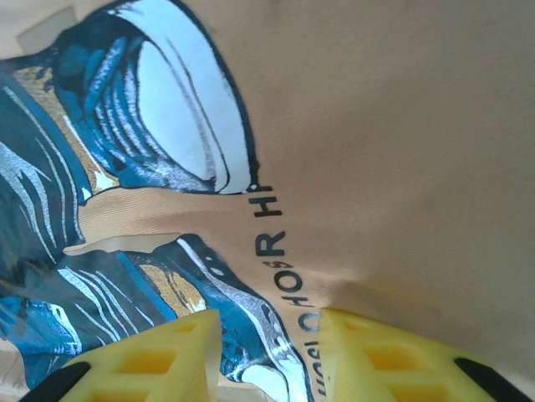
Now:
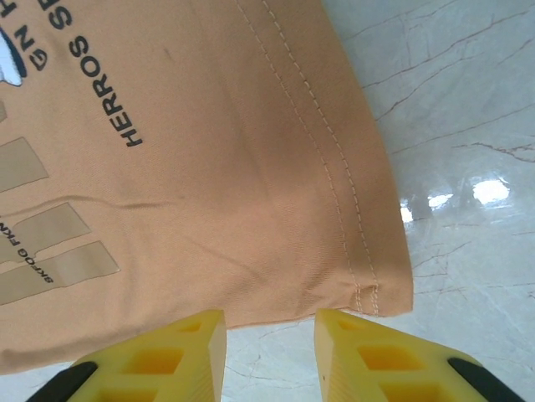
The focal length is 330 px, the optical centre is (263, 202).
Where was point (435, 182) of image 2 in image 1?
out of view
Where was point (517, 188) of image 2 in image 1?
out of view
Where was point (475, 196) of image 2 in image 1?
out of view
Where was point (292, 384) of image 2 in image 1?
out of view
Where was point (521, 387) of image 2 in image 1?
out of view
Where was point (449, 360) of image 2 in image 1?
on the gripper
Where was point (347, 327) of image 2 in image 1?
on the gripper
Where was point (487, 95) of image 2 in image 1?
out of view
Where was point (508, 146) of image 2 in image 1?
out of view
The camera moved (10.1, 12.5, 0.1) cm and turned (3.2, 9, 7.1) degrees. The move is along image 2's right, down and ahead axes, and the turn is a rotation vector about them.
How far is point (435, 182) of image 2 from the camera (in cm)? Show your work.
Same point in image 1: out of view, so can't triangulate
Depth by eye ≈ 9.8 cm
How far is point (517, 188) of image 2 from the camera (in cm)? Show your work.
Same point in image 1: out of view, so can't triangulate
Depth by eye ≈ 9.4 cm
